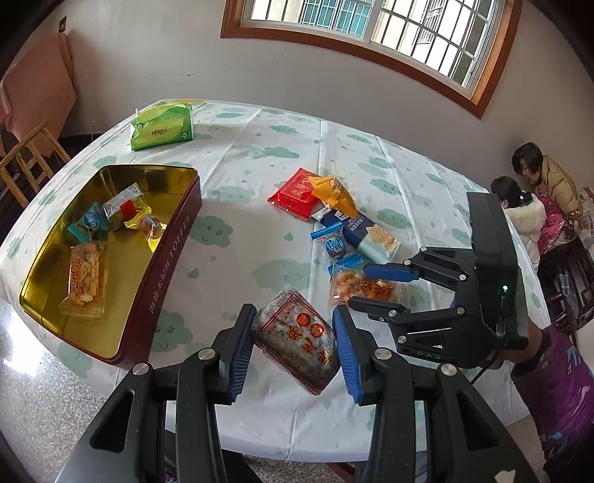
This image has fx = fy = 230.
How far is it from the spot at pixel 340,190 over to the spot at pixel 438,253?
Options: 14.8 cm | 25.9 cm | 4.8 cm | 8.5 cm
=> 14.8 cm
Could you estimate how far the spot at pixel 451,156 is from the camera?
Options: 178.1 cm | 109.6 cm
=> 109.6 cm
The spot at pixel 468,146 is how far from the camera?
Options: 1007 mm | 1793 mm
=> 1007 mm
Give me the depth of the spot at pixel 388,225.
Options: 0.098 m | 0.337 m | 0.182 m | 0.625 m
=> 0.337 m
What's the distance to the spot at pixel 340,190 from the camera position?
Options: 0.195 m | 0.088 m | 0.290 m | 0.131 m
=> 0.290 m
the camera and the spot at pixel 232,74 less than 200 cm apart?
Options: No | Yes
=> Yes
